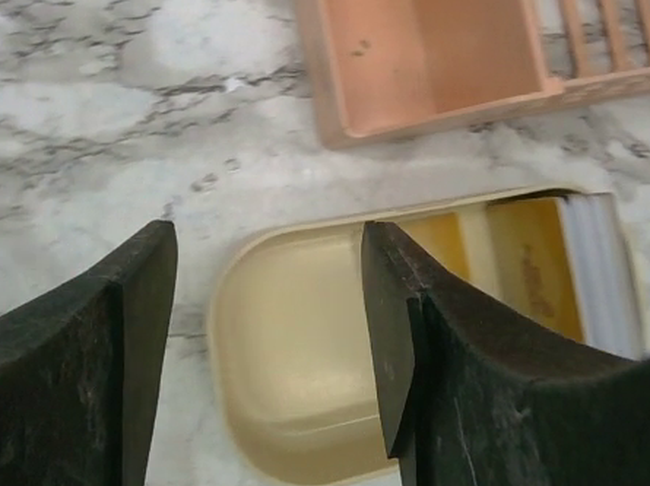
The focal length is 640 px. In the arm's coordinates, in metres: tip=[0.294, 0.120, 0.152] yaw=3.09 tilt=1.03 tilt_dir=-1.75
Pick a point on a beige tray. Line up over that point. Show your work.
Beige tray: pixel (288, 326)
Where the gripper would land: (221, 241)
Offset right in the picture ≈ 0.030 m
Offset up in the picture ≈ -0.039 m
Picture right, in the arm's axes = (cos(yaw), sin(yaw)) = (cos(3.09), sin(3.09)) = (-0.999, 0.052)
Picture up, in the arm's axes = (-sin(yaw), cos(yaw)) = (-0.052, -0.999)
Move = offset right × picture right + offset up × picture up = 0.030 × (-0.999, 0.052) + (-0.039) × (-0.052, -0.999) = (-0.028, 0.041) m
Target = tip + move = (0.294, 0.120) + (-0.028, 0.041) = (0.266, 0.161) m
Distance to move = √((-0.028)² + 0.041²) = 0.050 m
Already lined up (within 0.02 m)? 0.050 ≥ 0.02, so no
